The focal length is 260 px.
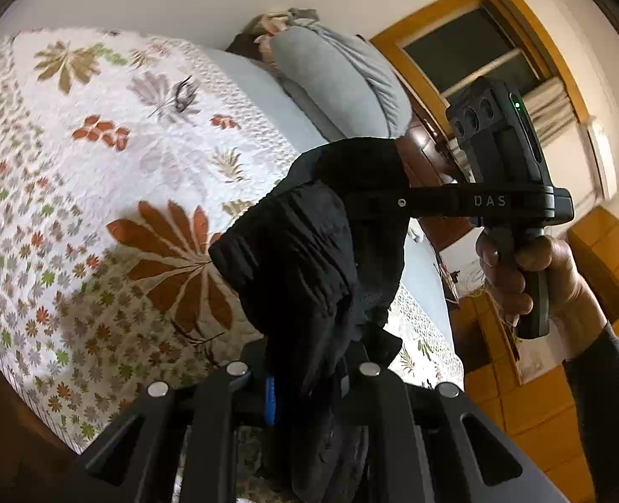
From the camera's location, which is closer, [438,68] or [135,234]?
[135,234]

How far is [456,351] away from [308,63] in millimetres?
2490

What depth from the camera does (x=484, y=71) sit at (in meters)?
1.419

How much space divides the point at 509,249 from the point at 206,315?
0.905 ft

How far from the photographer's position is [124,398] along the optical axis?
0.450 feet

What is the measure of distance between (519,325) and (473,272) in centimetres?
256.9

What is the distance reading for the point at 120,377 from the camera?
0.144 metres

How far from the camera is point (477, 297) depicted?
7.429ft

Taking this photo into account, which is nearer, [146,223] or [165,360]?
[165,360]

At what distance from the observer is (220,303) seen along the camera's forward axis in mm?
267

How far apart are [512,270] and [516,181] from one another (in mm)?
64

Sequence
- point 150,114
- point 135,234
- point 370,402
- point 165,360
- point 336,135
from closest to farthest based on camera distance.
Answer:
point 370,402 → point 165,360 → point 135,234 → point 150,114 → point 336,135

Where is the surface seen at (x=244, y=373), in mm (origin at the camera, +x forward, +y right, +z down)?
(75, -21, 40)

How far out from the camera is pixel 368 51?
2.984ft

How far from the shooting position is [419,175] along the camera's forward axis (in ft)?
6.010

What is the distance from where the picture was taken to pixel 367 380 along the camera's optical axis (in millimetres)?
70

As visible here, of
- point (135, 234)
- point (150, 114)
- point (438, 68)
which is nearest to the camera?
point (135, 234)

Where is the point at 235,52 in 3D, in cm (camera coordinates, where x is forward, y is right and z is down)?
(140.5, -52.2, -144.9)

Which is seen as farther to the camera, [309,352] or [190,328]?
[190,328]

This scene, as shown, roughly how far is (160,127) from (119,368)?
330 millimetres

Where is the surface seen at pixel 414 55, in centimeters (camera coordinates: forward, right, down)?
(154.7, 87.9, -163.0)

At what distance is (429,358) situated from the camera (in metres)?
0.703

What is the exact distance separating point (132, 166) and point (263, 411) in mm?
295
